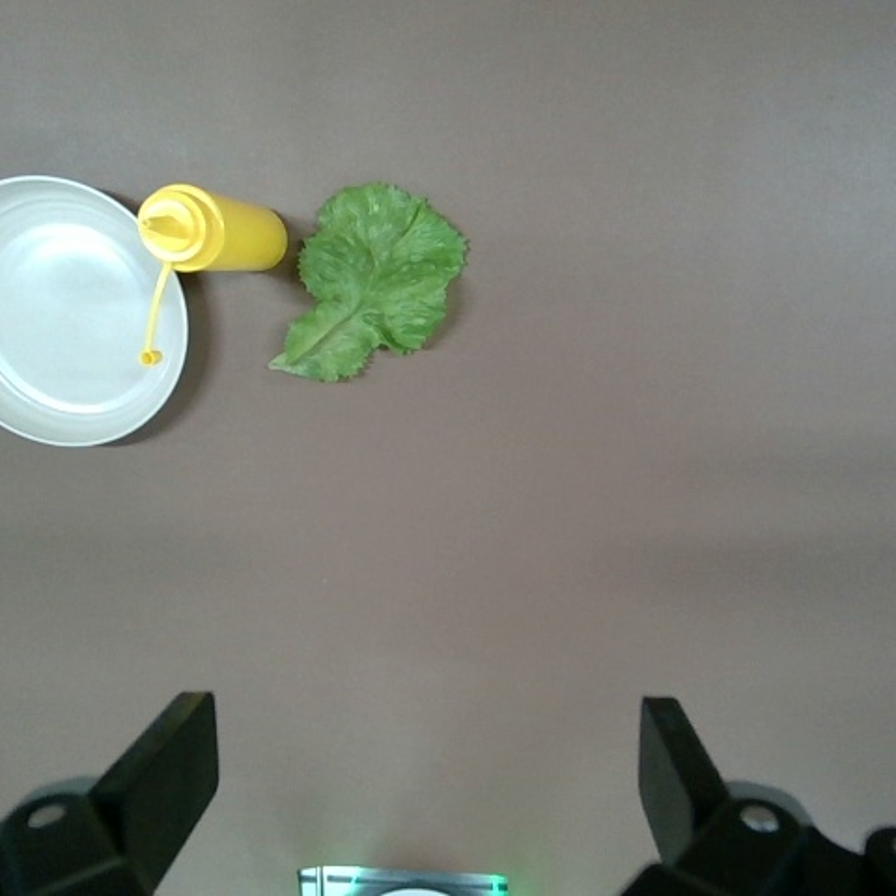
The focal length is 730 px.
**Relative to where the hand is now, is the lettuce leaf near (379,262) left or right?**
left

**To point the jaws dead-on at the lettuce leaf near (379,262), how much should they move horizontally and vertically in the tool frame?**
left 6.0 cm, up 15.4 cm

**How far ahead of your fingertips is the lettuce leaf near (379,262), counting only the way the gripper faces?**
roughly 38.4 cm

